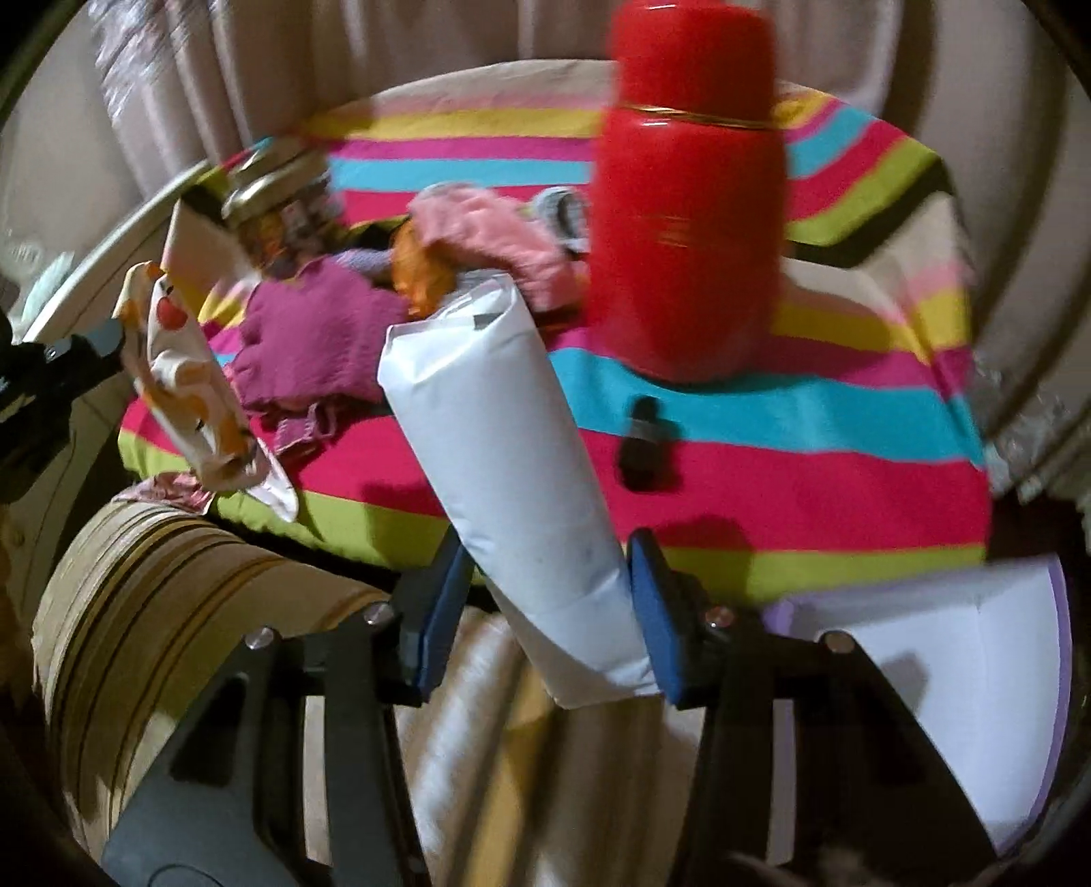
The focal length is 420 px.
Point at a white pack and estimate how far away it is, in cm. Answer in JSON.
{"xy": [505, 444], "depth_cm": 8.6}
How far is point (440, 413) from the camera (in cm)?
8.4
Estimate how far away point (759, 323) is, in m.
0.230
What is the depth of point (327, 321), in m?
0.257
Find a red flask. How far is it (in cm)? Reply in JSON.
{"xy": [686, 226], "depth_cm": 18.0}
